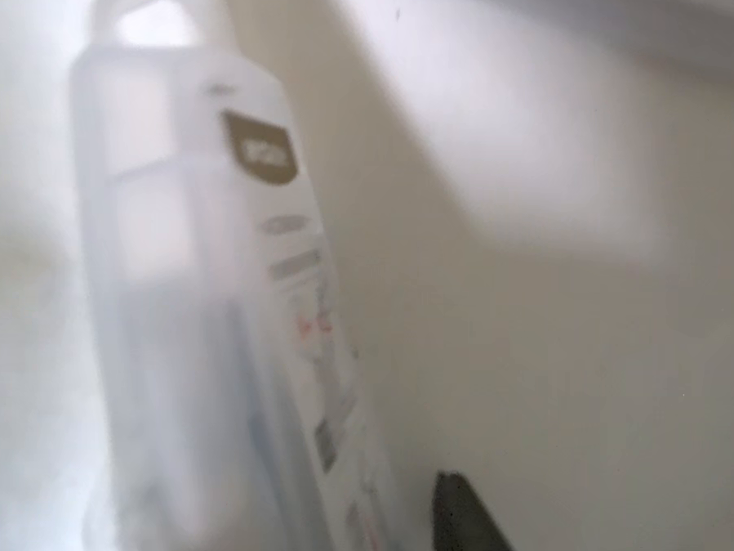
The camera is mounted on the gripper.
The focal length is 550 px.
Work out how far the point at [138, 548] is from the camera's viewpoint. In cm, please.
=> Roughly 6.4 cm
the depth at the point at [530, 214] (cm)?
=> Roughly 10.3 cm
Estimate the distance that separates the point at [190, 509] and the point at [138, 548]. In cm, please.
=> Roughly 0.8 cm
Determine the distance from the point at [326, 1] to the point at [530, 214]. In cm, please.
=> Roughly 5.1 cm
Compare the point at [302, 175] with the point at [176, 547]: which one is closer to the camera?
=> The point at [176, 547]
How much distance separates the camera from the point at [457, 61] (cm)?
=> Roughly 9.2 cm
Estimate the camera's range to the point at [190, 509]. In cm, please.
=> Roughly 6.3 cm
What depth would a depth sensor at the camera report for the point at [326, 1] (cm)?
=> Roughly 8.6 cm
